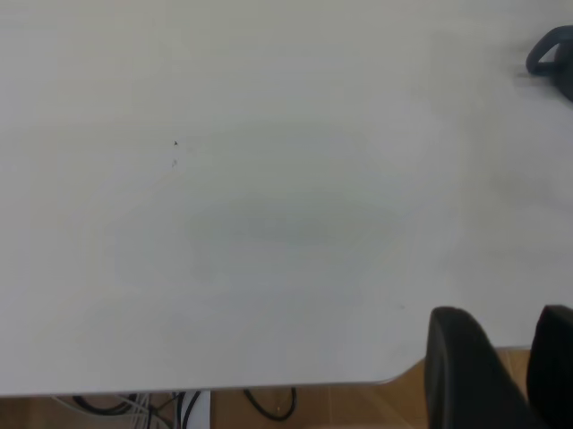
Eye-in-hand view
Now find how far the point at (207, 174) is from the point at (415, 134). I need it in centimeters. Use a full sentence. A string stretched from the point at (415, 134) to the point at (207, 174) would measure 20.9 centimeters.
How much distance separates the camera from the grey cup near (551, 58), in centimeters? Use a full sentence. From where the picture was taken, the grey cup near (551, 58) is about 57.5 centimeters away.
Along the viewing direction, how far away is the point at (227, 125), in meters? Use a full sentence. The point at (227, 125) is at a depth of 0.550 meters.
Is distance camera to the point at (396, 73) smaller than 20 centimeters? No.
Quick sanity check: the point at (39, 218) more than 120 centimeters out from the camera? No.
